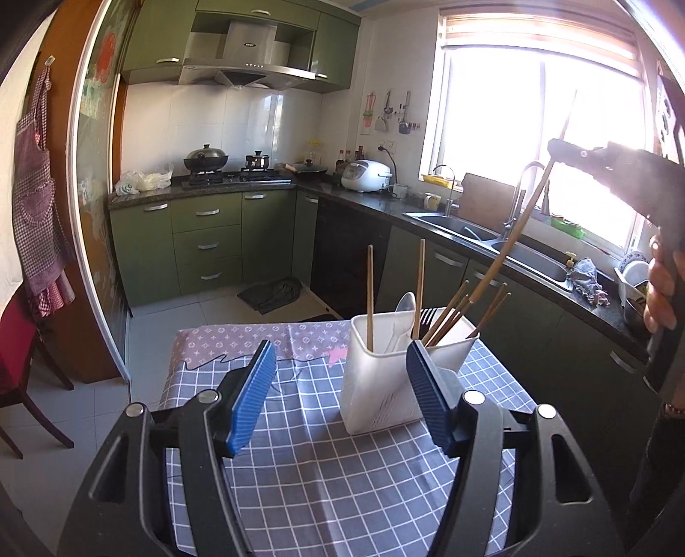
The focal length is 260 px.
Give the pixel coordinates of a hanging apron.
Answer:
(39, 214)

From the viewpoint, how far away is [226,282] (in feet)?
5.70

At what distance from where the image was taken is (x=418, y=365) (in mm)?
100

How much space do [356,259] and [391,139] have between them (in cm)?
96.9

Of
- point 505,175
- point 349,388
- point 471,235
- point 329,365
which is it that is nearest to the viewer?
point 349,388

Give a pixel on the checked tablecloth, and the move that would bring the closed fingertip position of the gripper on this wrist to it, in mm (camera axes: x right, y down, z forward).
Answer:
[326,476], offset (-16, 190, 112)

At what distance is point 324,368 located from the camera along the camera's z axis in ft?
1.32

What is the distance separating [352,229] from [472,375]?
3.459ft

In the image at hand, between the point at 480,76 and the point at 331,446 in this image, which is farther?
the point at 480,76

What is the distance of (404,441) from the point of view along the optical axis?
0.966 feet

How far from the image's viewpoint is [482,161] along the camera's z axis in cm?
129.0

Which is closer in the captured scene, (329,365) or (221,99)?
(329,365)

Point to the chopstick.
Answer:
(520,227)

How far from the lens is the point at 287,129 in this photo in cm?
197.2

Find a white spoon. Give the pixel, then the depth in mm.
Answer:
(405, 306), 292 mm

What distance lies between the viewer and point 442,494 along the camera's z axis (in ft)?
0.72

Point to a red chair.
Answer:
(17, 343)

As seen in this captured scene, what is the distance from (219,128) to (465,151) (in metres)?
1.76

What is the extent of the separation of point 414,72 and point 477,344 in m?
1.80

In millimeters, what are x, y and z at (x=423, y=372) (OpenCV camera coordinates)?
(32, 35, 94)

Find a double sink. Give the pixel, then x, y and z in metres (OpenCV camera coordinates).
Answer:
(492, 240), at (0.672, -0.177, 1.013)

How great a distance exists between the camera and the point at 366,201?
52.76 inches

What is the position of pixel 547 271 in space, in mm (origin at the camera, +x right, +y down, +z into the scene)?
(945, -41, 931)
